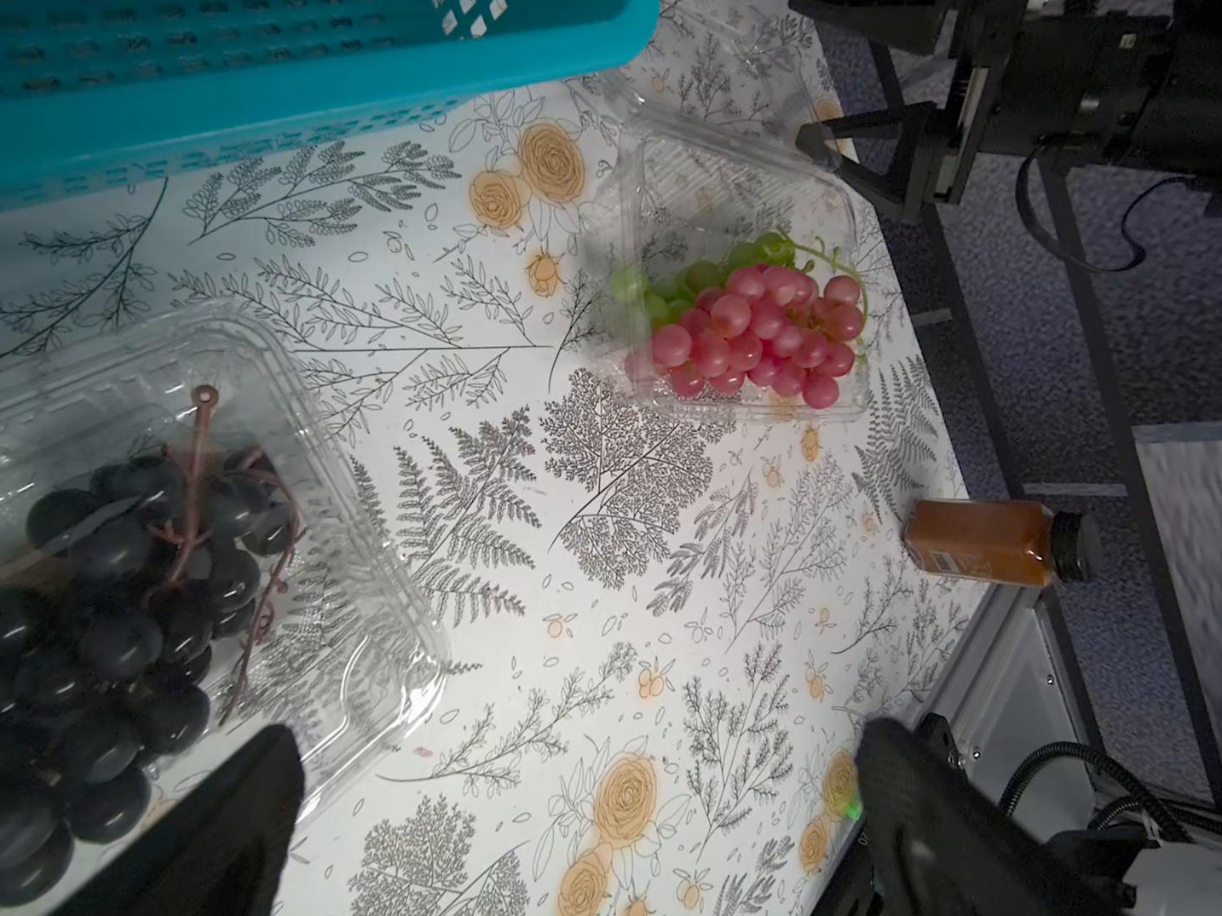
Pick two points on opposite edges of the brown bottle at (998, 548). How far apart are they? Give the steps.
Actual size ≈ 5.5 cm
Opposite edges: (995, 584), (1004, 500)
Size in the image = sqrt((1004 - 995)^2 + (584 - 500)^2) = 84 px
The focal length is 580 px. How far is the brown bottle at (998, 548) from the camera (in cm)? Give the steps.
Depth = focal length * actual size / size in the image = 580 * 5.5 / 84 = 38.0 cm
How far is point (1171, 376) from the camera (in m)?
0.421
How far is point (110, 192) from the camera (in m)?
0.196
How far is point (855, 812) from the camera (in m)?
0.387
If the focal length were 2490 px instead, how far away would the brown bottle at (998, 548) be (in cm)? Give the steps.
Depth = focal length * actual size / size in the image = 2490 * 5.5 / 84 = 163.0 cm
